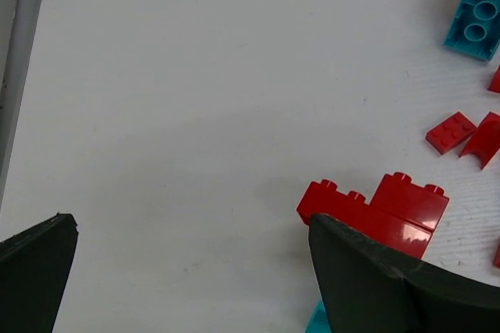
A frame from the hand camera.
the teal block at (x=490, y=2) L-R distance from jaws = 0.18 m right
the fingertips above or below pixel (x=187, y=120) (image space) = below
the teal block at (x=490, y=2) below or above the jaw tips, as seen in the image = above
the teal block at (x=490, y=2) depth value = 0.23 m
